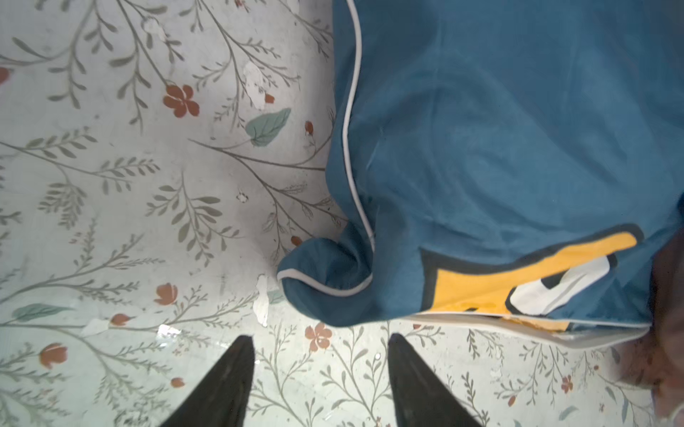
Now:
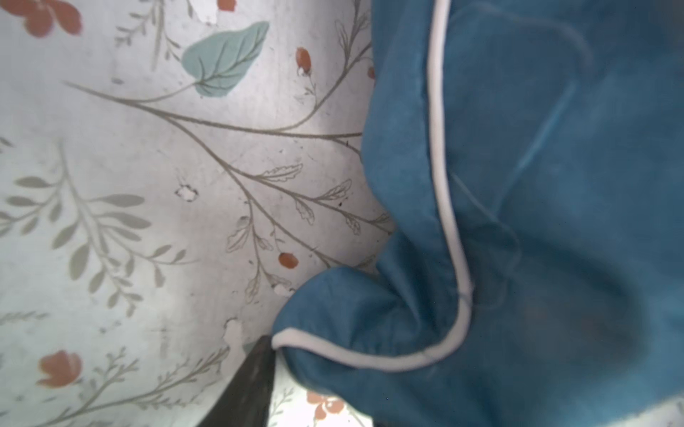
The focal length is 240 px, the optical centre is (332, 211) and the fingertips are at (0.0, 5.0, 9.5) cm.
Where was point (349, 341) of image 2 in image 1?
[325, 281]
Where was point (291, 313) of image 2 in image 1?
[292, 260]
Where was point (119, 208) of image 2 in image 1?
[206, 204]
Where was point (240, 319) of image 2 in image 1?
[266, 274]
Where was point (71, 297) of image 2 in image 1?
[177, 252]
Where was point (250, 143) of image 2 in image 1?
[278, 171]
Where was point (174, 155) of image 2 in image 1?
[237, 177]
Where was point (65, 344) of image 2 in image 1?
[170, 279]
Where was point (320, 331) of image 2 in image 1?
[309, 273]
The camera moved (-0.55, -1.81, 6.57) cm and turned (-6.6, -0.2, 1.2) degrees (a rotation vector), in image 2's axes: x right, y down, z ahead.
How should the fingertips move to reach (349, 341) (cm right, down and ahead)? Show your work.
Match in image 1: (325, 281)
Lens distortion: small
Without the rotation = (325, 281) rotated by (6.6, 0.2, -1.2) degrees = (327, 252)
Parallax in y = 252 - 341 = -89 px
Pixels from centre = 252 - 211 = 41 px
Depth = (focal length · move down - pixels from centre · move ahead) / parallax = (240 · (-1.81) - 41 · 6.57) / (-89) = (-434.4 - 269.37) / (-89) = -703.77 / (-89) = 7.9 cm
Right of the camera ≈ 0.6 cm
Down from the camera ≈ 4.0 cm
Offset = (right, down, depth) - fingertips = (0.6, 4.0, 7.9) - (0.0, 5.0, 9.5) = (0.6, -1.0, -1.6) cm
Is that point where the fingertips would close? maybe
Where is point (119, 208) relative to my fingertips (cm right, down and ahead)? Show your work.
Match in image 1: (206, 204)
Lens distortion: small
Without the rotation = (206, 204) rotated by (6.6, 0.2, -1.2) degrees = (205, 179)
Parallax in x = 205 - 119 = 86 px
Pixels from centre = 205 - 332 = -127 px
Depth = (focal length · move right - pixels from centre · move ahead) / parallax = (240 · (-0.55) - (-127) · 6.57) / 86 = (-132 - (-834.39)) / 86 = 702.39 / 86 = 8.2 cm
Right of the camera = (x - centre x) · depth / focal length = (119 - 332) · 8.2 / 240 = -7.3 cm
Down from the camera = (y - centre y) · depth / focal length = (208 - 211) · 8.2 / 240 = -0.1 cm
Offset = (right, down, depth) - fingertips = (-7.3, -0.1, 8.2) - (0.0, 5.0, 9.5) = (-7.3, -5.1, -1.3) cm
Is that point where the fingertips would close? no
